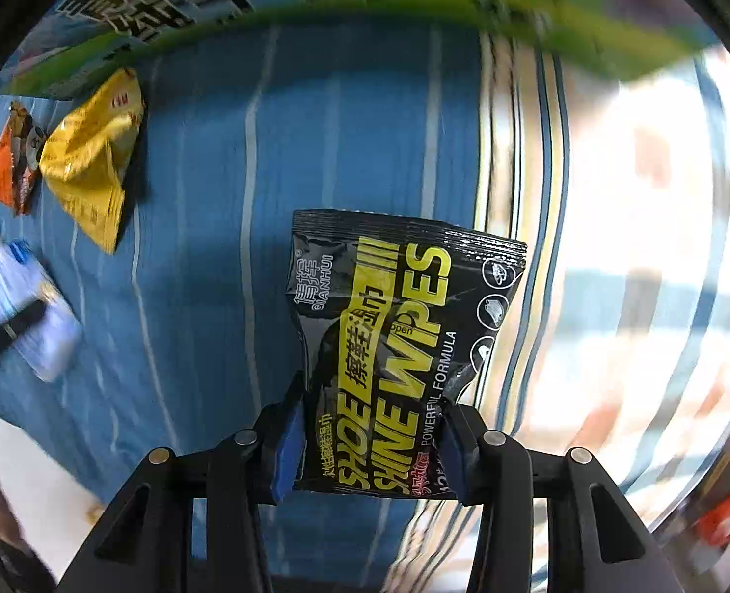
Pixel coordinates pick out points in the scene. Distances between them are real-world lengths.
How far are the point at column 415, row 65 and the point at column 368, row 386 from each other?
about 12.3 cm
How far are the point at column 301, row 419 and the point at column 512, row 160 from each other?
about 12.3 cm
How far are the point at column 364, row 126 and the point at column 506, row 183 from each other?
about 6.0 cm
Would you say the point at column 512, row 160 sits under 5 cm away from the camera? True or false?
false
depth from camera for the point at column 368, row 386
about 8.7 cm
